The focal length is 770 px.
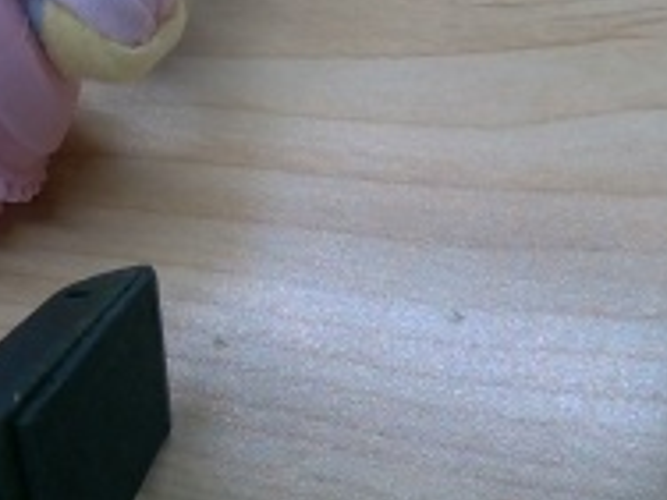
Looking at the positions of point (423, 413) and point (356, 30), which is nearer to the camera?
point (423, 413)

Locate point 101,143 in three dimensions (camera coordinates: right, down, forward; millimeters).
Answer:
(-36, -17, 126)

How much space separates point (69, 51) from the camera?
0.096 meters

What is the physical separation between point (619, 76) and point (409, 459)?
0.241 ft

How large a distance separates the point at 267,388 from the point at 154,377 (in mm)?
19

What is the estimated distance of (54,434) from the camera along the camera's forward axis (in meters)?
0.066

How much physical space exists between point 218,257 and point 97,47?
0.108 ft

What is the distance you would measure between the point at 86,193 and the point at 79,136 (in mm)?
11

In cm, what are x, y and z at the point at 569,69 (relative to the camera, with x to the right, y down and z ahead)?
(4.0, -3.0, 12.8)

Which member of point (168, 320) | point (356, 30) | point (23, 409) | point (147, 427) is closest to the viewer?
point (23, 409)

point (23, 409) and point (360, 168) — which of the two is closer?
point (23, 409)

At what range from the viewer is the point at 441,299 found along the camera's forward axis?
0.108 meters

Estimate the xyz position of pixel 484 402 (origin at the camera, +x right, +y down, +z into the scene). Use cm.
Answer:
(2.0, 2.0, 9.9)

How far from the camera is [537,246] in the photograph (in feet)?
0.363

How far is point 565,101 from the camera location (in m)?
0.124

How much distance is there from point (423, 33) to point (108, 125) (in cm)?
5.5

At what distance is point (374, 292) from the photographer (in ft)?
0.358

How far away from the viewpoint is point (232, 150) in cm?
12.4

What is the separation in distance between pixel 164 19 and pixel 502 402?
2.57 inches

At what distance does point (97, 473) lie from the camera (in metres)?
0.074

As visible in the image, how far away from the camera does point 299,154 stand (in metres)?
0.122

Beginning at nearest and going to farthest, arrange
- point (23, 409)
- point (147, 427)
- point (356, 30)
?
1. point (23, 409)
2. point (147, 427)
3. point (356, 30)

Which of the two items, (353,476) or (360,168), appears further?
(360,168)
